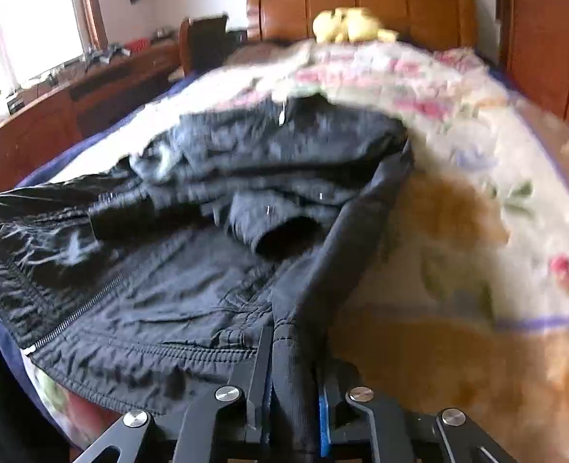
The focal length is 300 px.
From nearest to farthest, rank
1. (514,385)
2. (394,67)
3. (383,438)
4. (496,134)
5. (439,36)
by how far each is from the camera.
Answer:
1. (383,438)
2. (514,385)
3. (496,134)
4. (394,67)
5. (439,36)

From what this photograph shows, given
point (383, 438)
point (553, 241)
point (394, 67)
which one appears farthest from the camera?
point (394, 67)

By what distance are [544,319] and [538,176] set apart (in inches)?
10.98

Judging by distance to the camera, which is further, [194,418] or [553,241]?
[553,241]

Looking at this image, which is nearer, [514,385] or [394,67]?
[514,385]

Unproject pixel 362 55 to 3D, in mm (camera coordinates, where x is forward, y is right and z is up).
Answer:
(1228, 357, 841)

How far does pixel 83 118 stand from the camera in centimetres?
120.9

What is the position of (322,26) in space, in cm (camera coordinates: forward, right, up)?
(135.3, 19.1, 111.4)

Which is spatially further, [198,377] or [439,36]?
[439,36]

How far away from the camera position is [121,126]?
2.825 ft

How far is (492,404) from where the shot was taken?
0.518ft

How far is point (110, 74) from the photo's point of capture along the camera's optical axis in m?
1.28

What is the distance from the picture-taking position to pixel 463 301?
235mm

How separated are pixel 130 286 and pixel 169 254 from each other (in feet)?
0.17

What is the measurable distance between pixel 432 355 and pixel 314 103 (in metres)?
0.52

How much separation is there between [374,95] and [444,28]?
4.094 feet

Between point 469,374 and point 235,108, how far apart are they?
63.3 centimetres

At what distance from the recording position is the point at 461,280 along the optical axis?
0.25m

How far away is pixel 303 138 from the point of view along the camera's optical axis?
18.68 inches

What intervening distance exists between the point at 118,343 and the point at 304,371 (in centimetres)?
18.1

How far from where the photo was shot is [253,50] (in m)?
1.50

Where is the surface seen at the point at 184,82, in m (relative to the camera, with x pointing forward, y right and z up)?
(1.197, -0.452, 0.677)

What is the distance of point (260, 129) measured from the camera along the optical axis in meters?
0.53
